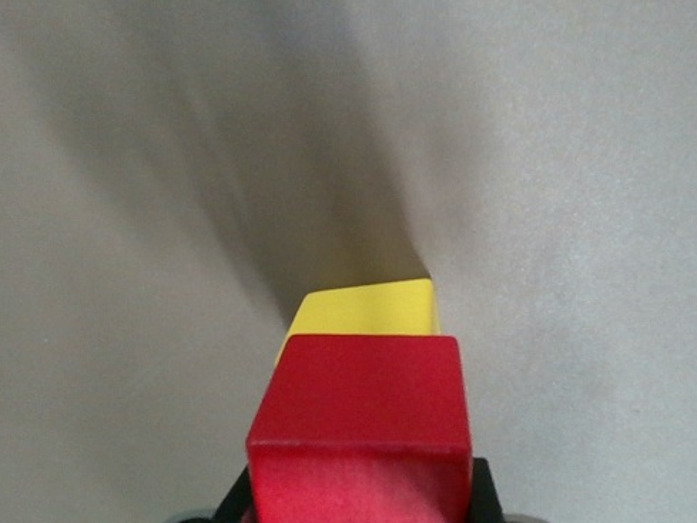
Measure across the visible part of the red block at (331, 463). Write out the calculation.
Physical size ≈ 5.0 cm
Opposite edges: (249, 462), (470, 465)
Apparent size = √((470 - 249)² + (465 - 462)²) = 221 px
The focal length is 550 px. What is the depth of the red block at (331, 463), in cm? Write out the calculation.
Distance from the camera = focal length · physical size / apparent size = 550 · 5.0 / 221 = 12.4 cm
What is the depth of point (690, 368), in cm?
22.2
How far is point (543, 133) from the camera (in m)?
0.18
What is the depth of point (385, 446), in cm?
12.3
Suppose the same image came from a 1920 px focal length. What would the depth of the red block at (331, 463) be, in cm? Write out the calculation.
Distance from the camera = focal length · physical size / apparent size = 1920 · 5.0 / 221 = 43.4 cm
